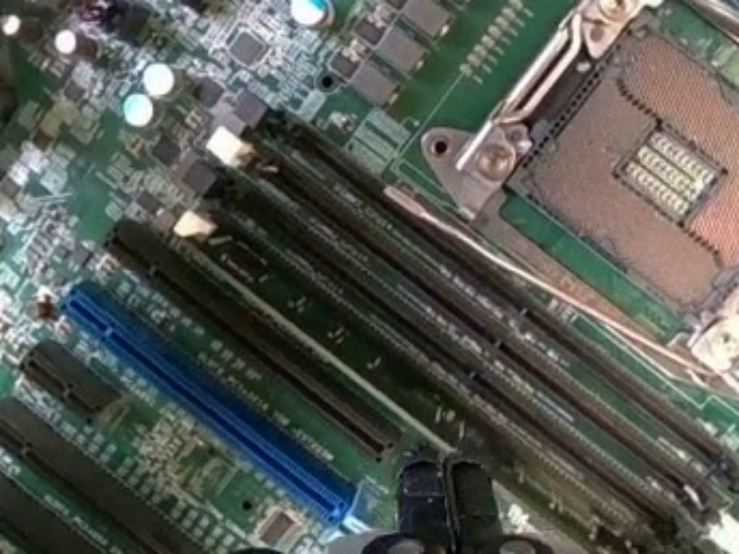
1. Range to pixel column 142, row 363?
Depth: 214 mm.
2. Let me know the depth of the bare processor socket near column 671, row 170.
The bare processor socket near column 671, row 170 sits about 198 mm away.
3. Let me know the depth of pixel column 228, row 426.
Roughly 213 mm.
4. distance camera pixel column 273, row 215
209 mm or so.
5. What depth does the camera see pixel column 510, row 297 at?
Somewhere near 203 mm.
